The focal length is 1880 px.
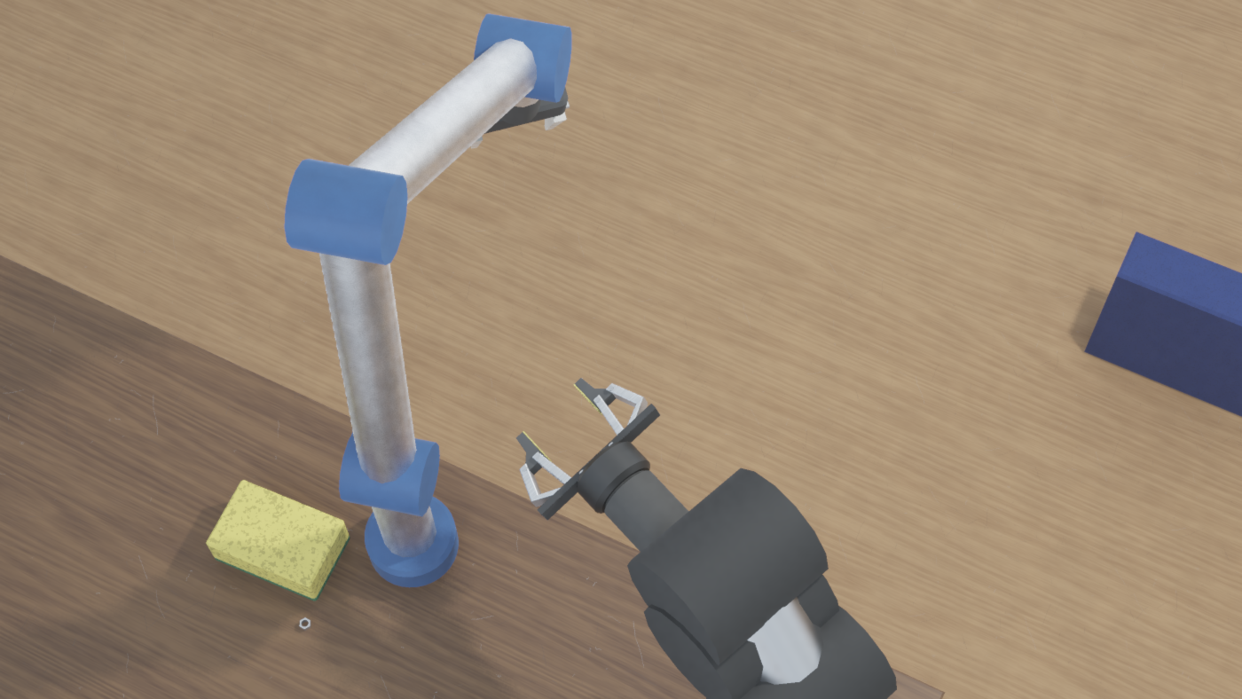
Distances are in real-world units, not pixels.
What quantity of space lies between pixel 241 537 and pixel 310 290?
106.1 centimetres

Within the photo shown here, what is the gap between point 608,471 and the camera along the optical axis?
1565 millimetres

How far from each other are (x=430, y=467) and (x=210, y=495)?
0.303 metres

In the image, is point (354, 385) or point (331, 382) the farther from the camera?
point (331, 382)

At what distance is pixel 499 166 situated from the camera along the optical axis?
2864 mm

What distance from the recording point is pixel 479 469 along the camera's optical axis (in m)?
2.631

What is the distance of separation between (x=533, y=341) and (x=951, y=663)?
74.4 cm

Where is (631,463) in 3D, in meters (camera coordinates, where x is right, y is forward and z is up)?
(0.009, 1.569, -0.095)

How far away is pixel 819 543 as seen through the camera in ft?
4.823

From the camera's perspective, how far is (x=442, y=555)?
1.742 meters

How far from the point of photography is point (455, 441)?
104.42 inches

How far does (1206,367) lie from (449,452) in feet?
3.453

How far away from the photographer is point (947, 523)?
101.53 inches

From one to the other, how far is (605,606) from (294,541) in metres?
0.294

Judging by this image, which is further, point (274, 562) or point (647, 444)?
point (647, 444)

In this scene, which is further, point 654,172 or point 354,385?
point 654,172

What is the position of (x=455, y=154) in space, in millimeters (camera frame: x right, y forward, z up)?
(-127, 1449, 150)

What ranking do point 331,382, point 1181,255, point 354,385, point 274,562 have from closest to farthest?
point 354,385, point 274,562, point 1181,255, point 331,382

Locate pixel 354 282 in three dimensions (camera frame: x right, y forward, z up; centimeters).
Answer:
(-19.5, 137.3, 4.9)

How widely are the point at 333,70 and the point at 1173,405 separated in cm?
136.9

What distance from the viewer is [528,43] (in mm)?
1569

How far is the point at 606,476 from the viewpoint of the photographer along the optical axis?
1.564m

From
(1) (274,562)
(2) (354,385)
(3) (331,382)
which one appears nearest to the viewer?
(2) (354,385)
